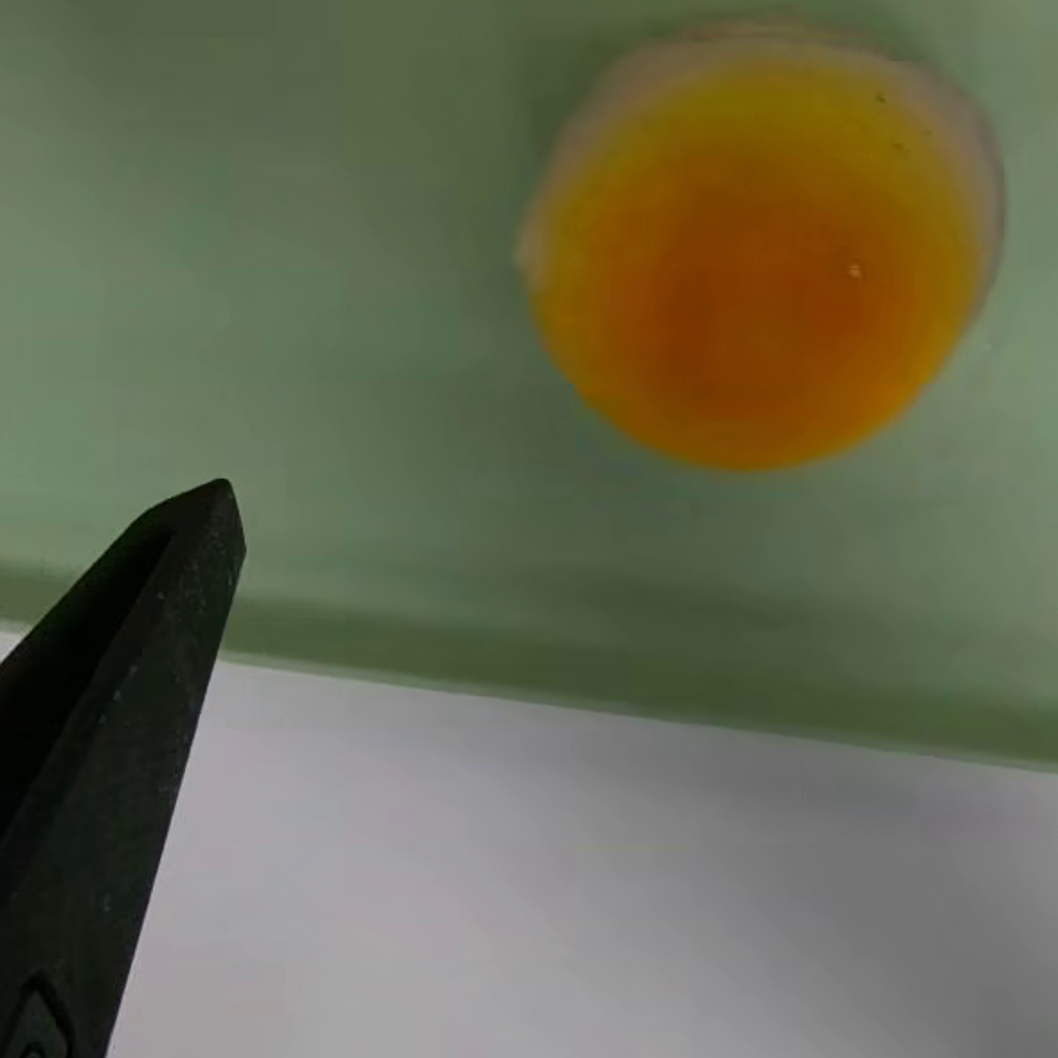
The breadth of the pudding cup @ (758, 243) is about 5.5 centimetres.
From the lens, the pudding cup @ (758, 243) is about 13.9 centimetres away.
